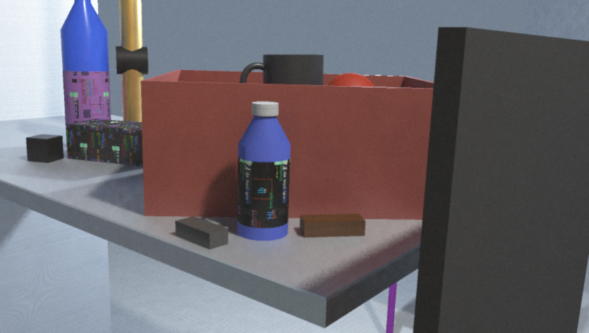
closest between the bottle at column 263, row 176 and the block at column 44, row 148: The bottle
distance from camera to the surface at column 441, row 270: 40.8 cm
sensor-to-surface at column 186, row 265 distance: 60.8 cm
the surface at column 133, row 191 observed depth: 82.3 cm
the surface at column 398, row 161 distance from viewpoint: 71.1 cm
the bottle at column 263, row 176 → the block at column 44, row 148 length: 54.8 cm
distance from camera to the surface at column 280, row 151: 61.7 cm
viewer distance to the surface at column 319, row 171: 70.8 cm
